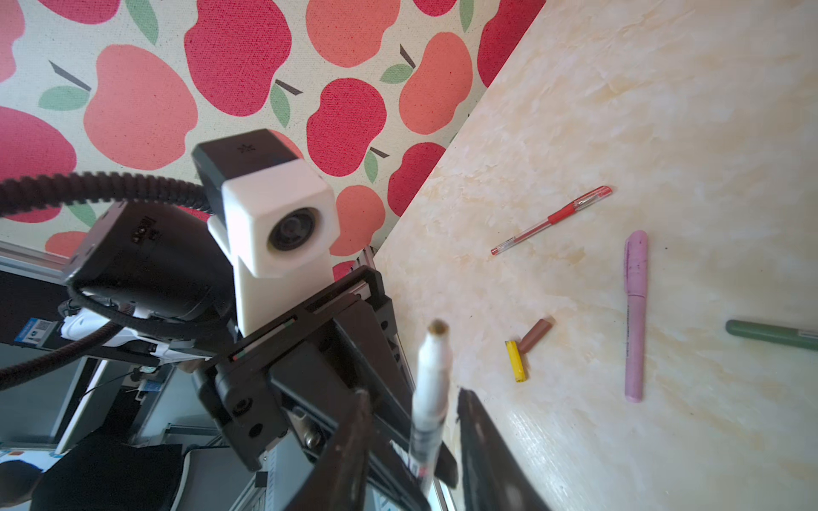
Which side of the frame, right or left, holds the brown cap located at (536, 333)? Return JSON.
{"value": "right"}
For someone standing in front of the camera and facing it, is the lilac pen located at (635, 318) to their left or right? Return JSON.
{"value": "left"}
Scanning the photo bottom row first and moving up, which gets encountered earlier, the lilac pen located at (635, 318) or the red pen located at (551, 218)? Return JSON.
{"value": "the lilac pen"}
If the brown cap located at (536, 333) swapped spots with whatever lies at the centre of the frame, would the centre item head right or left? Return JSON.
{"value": "right"}
